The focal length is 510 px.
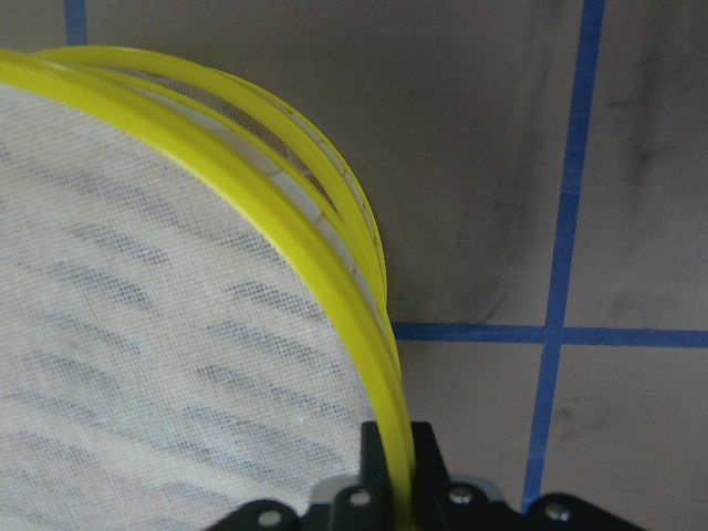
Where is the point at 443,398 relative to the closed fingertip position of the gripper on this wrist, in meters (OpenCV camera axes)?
(0.035, 0.016, 0.123)

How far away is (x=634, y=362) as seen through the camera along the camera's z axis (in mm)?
277

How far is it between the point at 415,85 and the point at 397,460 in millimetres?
179

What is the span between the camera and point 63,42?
0.238 metres

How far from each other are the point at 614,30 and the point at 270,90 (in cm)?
16.3

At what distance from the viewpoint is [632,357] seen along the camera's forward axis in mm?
277

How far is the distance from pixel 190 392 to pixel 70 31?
0.189 m

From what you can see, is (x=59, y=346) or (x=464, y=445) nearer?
(x=59, y=346)

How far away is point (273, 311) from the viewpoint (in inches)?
5.68

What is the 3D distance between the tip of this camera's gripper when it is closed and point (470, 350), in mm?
127

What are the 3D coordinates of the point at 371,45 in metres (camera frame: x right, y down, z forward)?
(0.005, -0.101, 0.238)

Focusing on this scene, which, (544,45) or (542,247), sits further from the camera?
(542,247)

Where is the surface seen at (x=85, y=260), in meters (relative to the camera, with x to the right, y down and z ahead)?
(-0.077, 0.000, 0.142)

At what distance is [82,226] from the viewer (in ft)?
0.457

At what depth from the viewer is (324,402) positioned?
0.148m

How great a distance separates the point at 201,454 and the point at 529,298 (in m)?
0.182

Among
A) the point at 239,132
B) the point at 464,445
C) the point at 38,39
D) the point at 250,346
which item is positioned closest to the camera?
the point at 239,132

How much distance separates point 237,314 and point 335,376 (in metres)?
0.033

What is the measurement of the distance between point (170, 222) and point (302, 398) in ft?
0.204

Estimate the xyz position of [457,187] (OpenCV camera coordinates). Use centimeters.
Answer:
(4.8, -3.7, 25.5)

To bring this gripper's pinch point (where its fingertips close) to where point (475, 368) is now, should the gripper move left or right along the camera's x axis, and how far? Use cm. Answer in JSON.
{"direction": "right", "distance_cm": 5.2}

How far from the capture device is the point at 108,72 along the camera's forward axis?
0.372 ft

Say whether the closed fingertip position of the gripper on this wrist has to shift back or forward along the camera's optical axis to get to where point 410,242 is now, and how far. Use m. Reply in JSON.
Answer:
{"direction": "forward", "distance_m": 0.102}

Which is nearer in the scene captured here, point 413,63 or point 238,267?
point 238,267

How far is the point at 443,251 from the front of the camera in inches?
10.34

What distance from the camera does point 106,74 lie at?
0.111 meters

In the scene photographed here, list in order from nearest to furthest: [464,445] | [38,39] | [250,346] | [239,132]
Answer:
[239,132] < [250,346] < [38,39] < [464,445]
